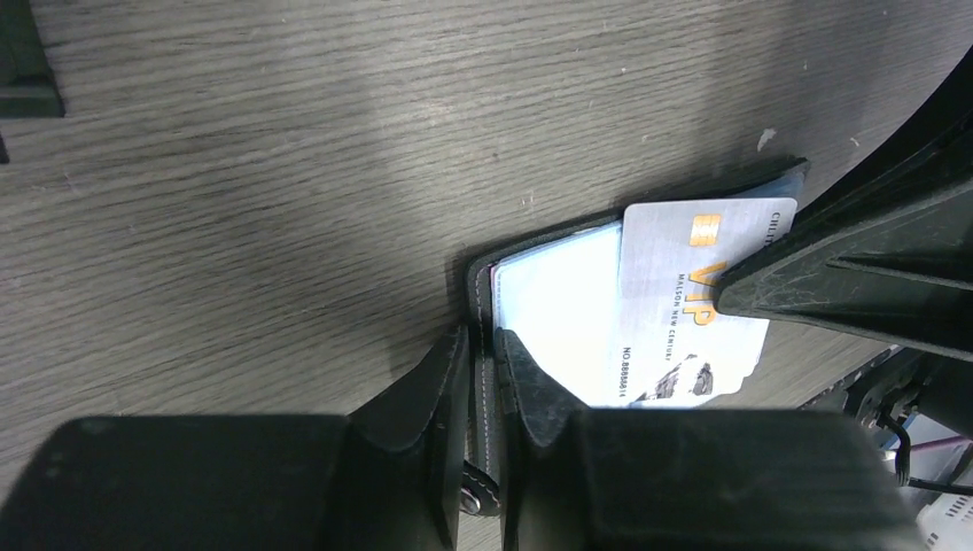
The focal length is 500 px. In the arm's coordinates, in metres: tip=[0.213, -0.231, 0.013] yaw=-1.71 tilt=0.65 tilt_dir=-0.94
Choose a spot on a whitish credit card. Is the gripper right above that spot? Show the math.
Whitish credit card: at (684, 356)
Going straight down, the gripper lands at: (468, 330)
Gap right in the picture: about 0.083 m
Gap up in the picture: about -0.027 m
Picture right, in the arm's axes = (cos(yaw), sin(yaw)) = (cos(-1.71), sin(-1.71)) = (-0.139, -0.990)
Picture up, in the arm's axes = (-sin(yaw), cos(yaw)) = (0.990, -0.139)
Move = gap right * picture right + gap up * picture up = 0.083 * (-0.139, -0.990) + (-0.027) * (0.990, -0.139) = (-0.038, -0.078) m
Goal = tip + move = (0.213, -0.231) + (-0.038, -0.078) = (0.175, -0.309) m
Length of the move = sqrt((-0.038)^2 + (-0.078)^2) = 0.087 m
Lined up (within 0.02 m)? 0.087 >= 0.02, so no
